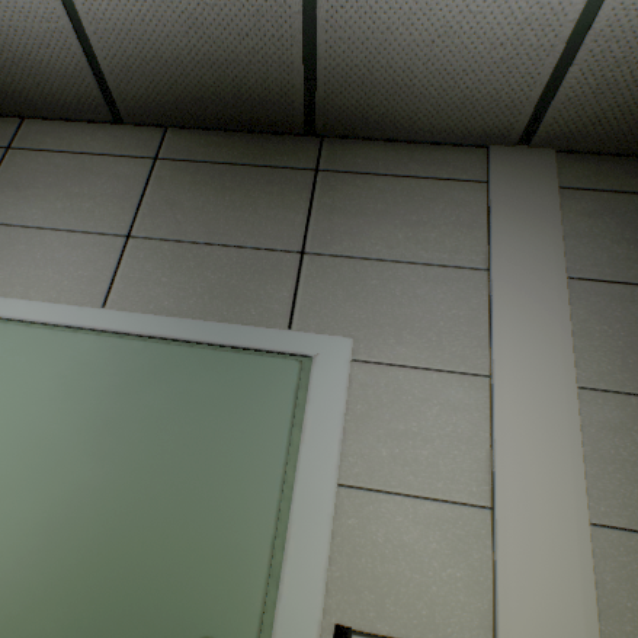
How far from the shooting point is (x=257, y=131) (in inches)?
95.4

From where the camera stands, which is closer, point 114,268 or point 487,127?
point 114,268

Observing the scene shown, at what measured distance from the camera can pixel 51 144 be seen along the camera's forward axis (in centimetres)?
241

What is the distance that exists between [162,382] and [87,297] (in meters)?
0.57

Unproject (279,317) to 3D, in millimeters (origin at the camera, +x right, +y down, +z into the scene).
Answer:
(-171, 1, 1934)

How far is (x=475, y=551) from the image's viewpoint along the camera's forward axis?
1.52 meters

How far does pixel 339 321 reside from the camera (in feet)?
6.33

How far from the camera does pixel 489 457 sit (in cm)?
168

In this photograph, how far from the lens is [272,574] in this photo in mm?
1452

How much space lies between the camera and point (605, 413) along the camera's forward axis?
1766mm

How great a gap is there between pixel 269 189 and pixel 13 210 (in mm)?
1253

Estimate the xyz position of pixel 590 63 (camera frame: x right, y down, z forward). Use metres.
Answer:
(1.03, -0.97, 2.01)

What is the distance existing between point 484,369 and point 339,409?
59cm

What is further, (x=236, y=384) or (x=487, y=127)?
(x=487, y=127)

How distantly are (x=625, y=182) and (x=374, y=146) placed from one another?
1.14m

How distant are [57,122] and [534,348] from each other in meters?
2.59

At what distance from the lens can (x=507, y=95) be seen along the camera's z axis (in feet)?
7.06

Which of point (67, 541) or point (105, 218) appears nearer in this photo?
point (67, 541)

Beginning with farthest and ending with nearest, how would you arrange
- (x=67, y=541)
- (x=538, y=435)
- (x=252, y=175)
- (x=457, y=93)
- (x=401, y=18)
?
1. (x=252, y=175)
2. (x=457, y=93)
3. (x=401, y=18)
4. (x=538, y=435)
5. (x=67, y=541)

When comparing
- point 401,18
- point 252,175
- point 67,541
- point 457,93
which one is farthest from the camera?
point 252,175

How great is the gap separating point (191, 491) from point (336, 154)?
1712mm

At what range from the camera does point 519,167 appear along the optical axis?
2304mm

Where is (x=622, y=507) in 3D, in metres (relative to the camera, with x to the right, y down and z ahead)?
(1.01, 0.64, 1.61)
